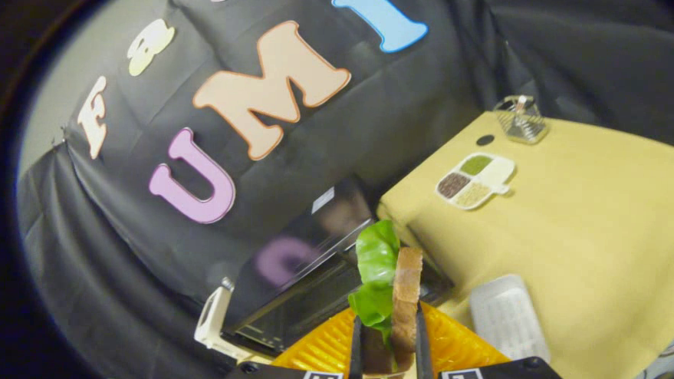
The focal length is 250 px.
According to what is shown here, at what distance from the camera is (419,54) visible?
0.60 m

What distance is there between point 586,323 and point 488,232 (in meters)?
0.24

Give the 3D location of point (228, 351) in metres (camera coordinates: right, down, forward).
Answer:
(-0.326, 0.470, 0.486)

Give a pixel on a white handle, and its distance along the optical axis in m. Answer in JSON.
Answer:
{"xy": [210, 322], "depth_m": 0.499}

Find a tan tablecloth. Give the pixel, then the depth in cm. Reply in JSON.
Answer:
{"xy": [584, 242], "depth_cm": 20.6}

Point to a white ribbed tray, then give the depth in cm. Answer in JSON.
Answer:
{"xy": [507, 316], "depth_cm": 19.3}

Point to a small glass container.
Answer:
(521, 119)

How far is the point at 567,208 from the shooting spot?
0.869ft

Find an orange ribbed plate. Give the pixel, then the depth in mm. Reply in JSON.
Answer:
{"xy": [324, 350], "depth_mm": 83}

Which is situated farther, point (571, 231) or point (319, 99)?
point (319, 99)

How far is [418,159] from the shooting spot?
2.360 ft

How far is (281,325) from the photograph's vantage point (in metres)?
0.37

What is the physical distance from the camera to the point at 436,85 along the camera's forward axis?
0.64 metres

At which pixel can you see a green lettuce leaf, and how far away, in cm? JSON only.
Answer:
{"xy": [376, 266], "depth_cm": 13.0}

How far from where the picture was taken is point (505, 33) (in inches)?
21.93

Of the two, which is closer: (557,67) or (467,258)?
(467,258)

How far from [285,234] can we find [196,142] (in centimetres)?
47.0

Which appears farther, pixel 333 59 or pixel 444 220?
pixel 333 59

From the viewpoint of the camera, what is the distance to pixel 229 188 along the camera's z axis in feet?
2.33

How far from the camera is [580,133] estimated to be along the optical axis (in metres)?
0.34

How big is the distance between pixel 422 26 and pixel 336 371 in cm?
83.9

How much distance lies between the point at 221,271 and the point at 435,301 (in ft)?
2.59

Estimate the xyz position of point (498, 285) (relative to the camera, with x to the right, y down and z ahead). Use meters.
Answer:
(0.192, 0.135, 0.240)
